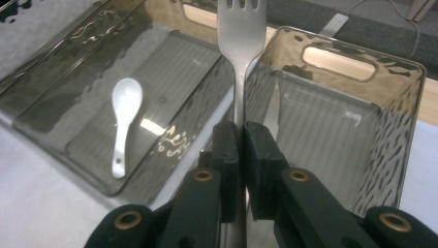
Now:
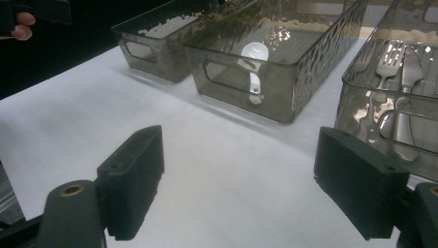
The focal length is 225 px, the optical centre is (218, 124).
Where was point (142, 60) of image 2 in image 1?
out of view
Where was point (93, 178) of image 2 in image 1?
out of view
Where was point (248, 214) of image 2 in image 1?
out of view
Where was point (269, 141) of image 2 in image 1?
hidden
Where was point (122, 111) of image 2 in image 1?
out of view
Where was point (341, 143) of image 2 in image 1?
on the gripper
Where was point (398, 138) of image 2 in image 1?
out of view
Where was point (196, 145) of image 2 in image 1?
[54, 236]
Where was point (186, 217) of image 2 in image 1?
out of view
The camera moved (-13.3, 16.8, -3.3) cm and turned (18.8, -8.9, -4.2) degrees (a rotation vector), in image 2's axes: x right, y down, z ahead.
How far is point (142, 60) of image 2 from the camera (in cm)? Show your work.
In image 1: out of view, so can't triangulate
Depth by eye ≈ 38.8 cm
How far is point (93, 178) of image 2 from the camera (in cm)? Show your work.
In image 1: out of view, so can't triangulate
Depth by eye ≈ 24.4 cm
